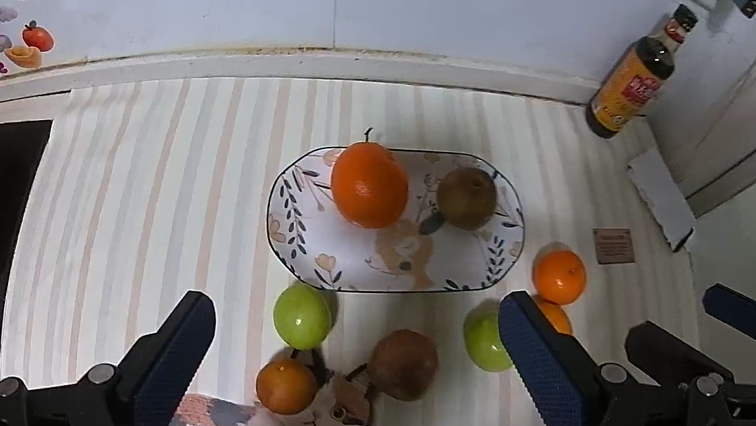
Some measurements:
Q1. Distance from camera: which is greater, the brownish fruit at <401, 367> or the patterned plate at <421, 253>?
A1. My answer is the patterned plate.

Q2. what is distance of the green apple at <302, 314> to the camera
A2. I'd say 31.9 cm.

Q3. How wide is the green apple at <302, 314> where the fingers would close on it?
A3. 5.4 cm, roughly.

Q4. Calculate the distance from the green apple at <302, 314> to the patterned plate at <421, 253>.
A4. It's about 14.4 cm.

